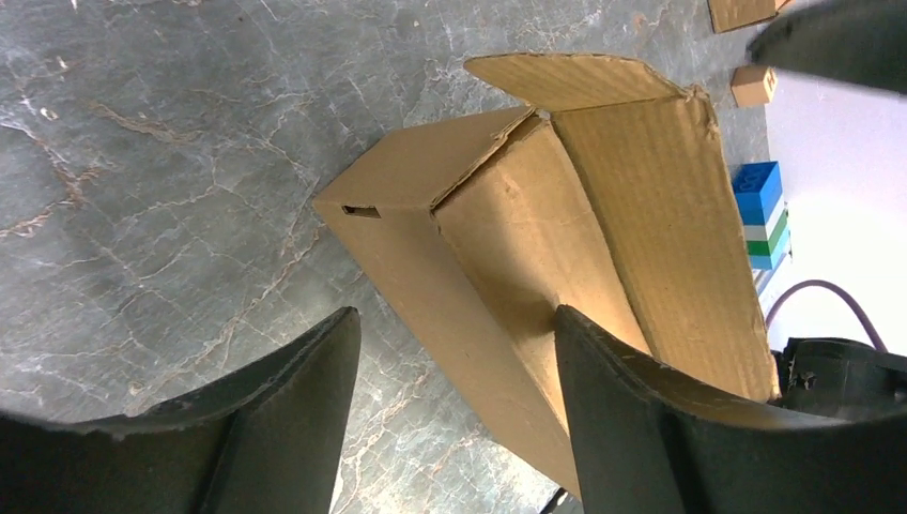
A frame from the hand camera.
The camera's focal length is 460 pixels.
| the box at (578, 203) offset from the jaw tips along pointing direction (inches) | 0.9 |
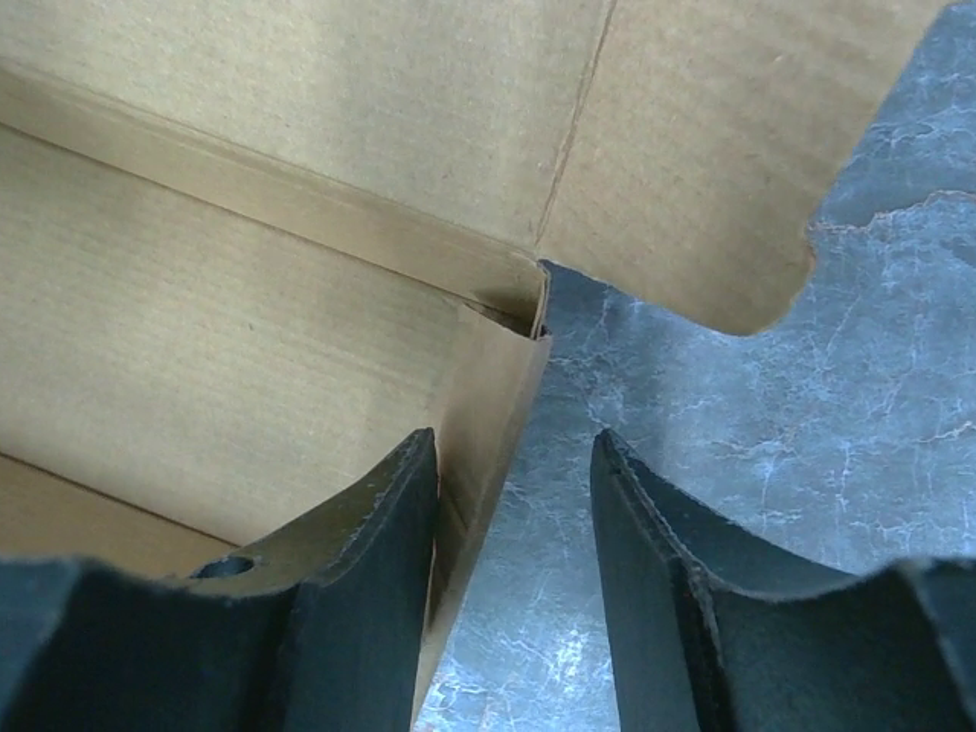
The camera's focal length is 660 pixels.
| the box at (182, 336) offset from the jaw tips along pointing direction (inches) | 1.5 |
